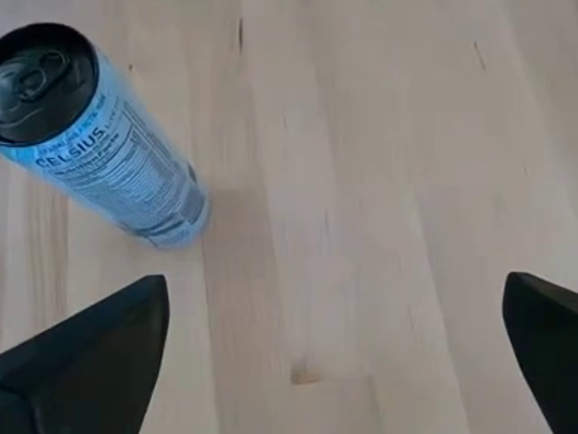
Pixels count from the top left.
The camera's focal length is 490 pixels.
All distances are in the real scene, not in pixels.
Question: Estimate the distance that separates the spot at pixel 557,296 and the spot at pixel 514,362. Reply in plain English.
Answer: Straight-line distance, the spot at pixel 557,296 to the spot at pixel 514,362: 210 millimetres.

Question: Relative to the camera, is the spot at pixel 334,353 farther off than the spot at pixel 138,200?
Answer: Yes.

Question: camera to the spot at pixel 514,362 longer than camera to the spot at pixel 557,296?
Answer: Yes.

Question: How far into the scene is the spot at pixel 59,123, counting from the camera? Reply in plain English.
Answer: The camera depth at the spot at pixel 59,123 is 179 millimetres.

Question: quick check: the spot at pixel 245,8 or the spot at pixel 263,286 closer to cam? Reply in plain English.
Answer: Between the spot at pixel 245,8 and the spot at pixel 263,286, the one more in the foreground is the spot at pixel 263,286.

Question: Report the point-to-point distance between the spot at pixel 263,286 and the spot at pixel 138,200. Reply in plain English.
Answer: The distance separating the spot at pixel 263,286 and the spot at pixel 138,200 is roughly 102 millimetres.

